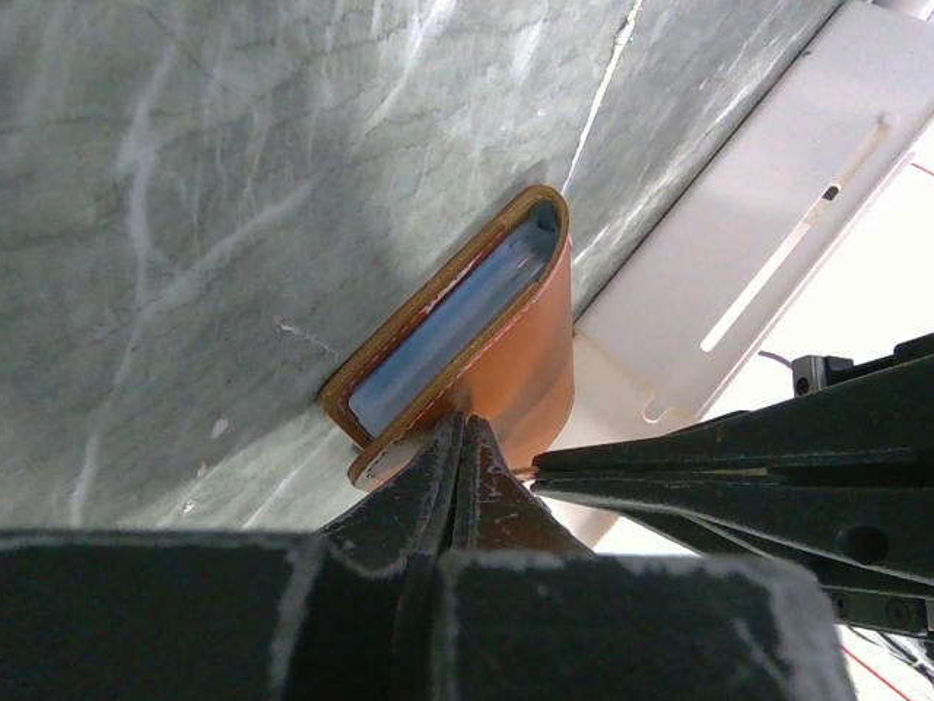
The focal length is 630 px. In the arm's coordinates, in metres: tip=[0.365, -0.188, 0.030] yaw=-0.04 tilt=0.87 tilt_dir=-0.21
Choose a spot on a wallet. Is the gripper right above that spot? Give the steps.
Wallet: pixel (469, 351)
Spot straight below the gripper: (397, 372)
Error right in the image ≈ 0.007 m
Error up in the image ≈ 0.020 m
Image right, in the arm's axes = (cos(yaw), sin(yaw)) = (cos(-0.04), sin(-0.04)) = (0.999, -0.040)
Image up, in the arm's axes = (-sin(yaw), cos(yaw)) = (0.040, 0.999)
Move = error right * image right + error up * image up = 0.007 * (0.999, -0.040) + 0.020 * (0.040, 0.999) = (0.008, 0.020) m
Target = tip + move = (0.365, -0.188) + (0.008, 0.020) = (0.373, -0.168) m
Length of the move = sqrt(0.008^2 + 0.020^2) = 0.022 m
Lined up (within 0.02 m)? 0.022 >= 0.02, so no
